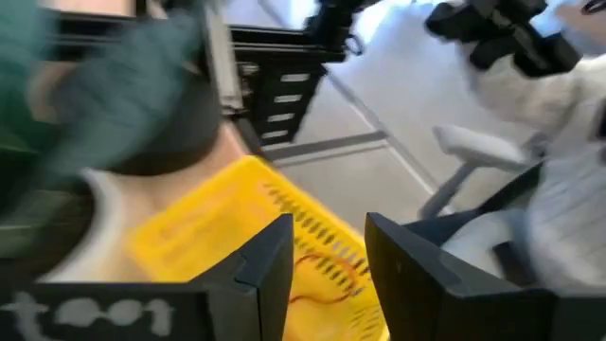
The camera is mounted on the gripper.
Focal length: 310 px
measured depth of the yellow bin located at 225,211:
221 mm
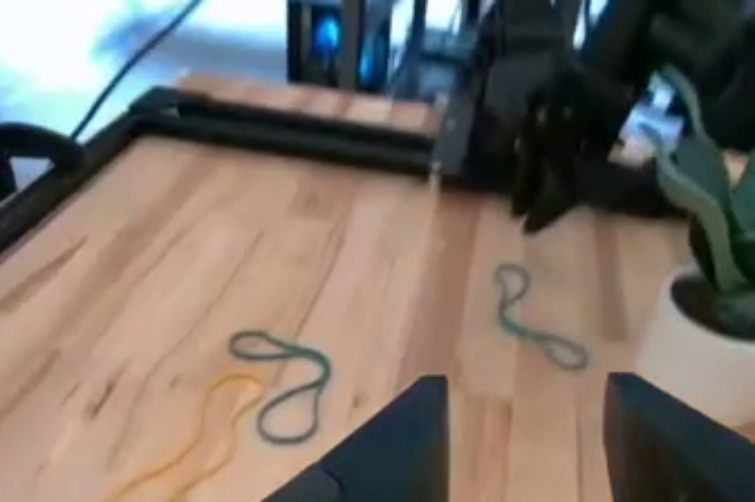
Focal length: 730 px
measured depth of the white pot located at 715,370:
474 mm
